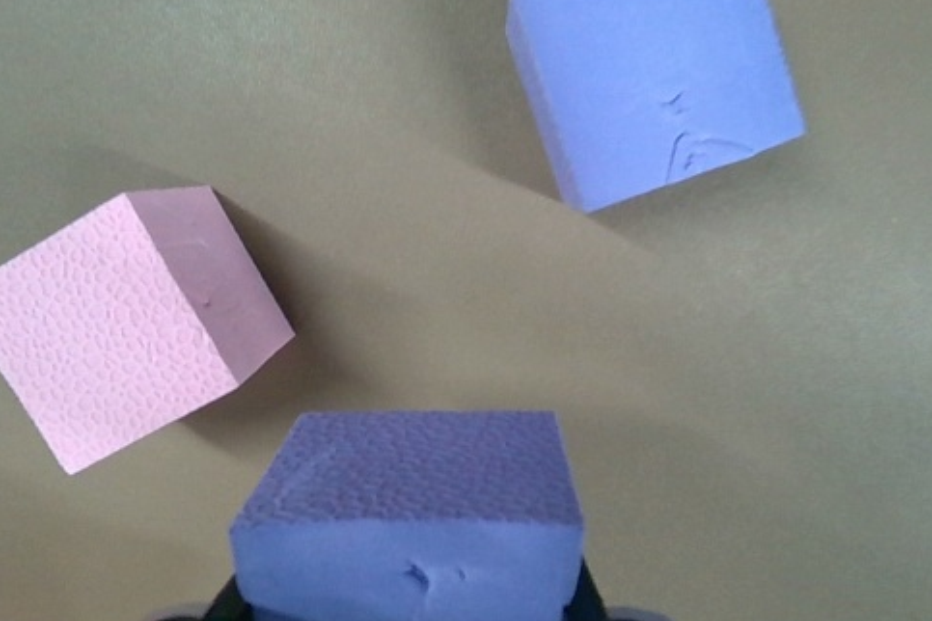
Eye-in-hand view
Input: What's the depth to the pink foam cube?
A) 0.06 meters B) 0.20 meters C) 0.03 meters D) 0.11 meters
Output: B
Input: narrower than 0.1 meters, the pink foam cube?
A) Yes B) No
Output: A
